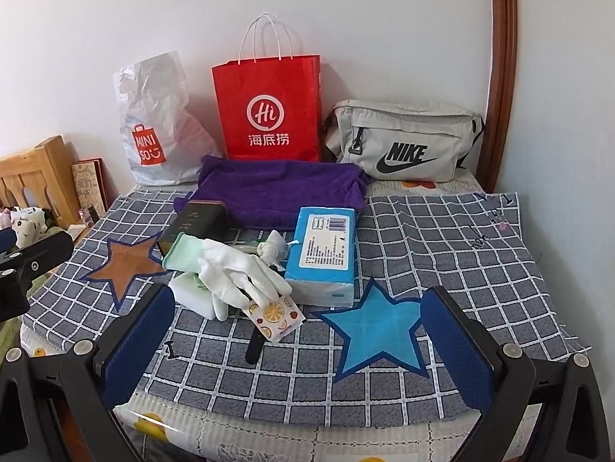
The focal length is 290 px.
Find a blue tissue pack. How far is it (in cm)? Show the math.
Location: (319, 274)
Edge pixels: (288, 255), (355, 258)
Span in the image = √((355 − 288)² + (258 − 255)²) = 67 px
Actual span ≈ 9.0 cm
Depth = focal length × actual span / span in the image = 290 × 9.0 / 67 = 39.0 cm
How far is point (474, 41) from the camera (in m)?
0.58
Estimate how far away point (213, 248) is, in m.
0.36
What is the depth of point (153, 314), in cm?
8.8
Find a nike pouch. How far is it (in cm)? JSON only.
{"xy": [426, 140], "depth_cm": 60.1}
